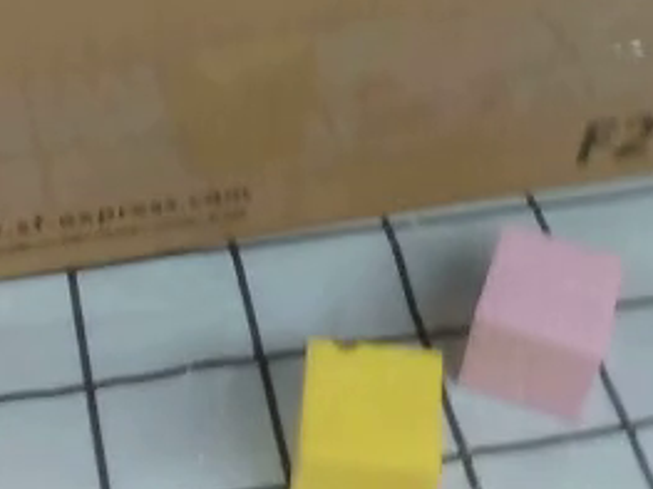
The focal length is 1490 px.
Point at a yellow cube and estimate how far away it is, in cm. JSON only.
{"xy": [368, 470], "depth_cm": 38.7}
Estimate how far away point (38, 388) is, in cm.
43.1
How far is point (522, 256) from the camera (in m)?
0.436
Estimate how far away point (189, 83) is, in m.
0.400
